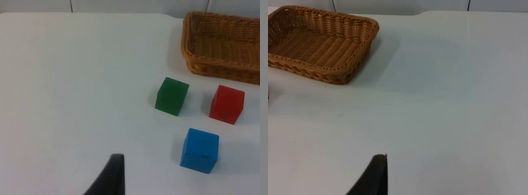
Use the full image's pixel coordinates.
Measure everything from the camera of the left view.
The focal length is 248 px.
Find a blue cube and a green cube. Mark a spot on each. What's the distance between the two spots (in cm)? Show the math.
Blue cube: pixel (200, 150), depth ≈ 39.6 cm
Green cube: pixel (171, 96), depth ≈ 46.8 cm
Offset in the image plane ≈ 9.3 cm
Depth offset = 46.8 - 39.6 = 7.2 cm
Straight-line distance = √(offset in the image plane² + depth offset²) = √(9.3² + 7.2²) = 11.8 cm
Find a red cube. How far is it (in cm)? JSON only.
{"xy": [227, 104], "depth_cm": 46.3}
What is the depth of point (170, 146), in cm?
45.3
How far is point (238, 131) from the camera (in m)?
0.48
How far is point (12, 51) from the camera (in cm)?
60.7
